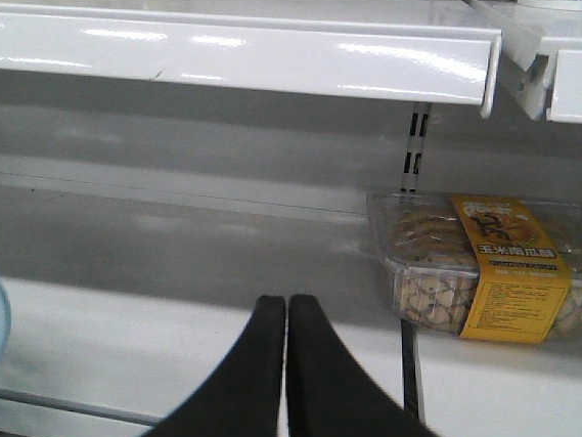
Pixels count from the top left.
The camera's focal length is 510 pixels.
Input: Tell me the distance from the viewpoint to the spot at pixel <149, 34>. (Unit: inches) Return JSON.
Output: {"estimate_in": 9.7}
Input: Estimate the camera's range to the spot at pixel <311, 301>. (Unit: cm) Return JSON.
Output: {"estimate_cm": 11.5}
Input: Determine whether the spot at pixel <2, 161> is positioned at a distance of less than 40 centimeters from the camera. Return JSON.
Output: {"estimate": false}
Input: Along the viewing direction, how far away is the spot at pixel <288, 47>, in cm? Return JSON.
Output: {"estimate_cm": 23.7}
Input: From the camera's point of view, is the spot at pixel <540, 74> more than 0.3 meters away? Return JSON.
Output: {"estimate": false}
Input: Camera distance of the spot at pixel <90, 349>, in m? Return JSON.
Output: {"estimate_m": 0.464}
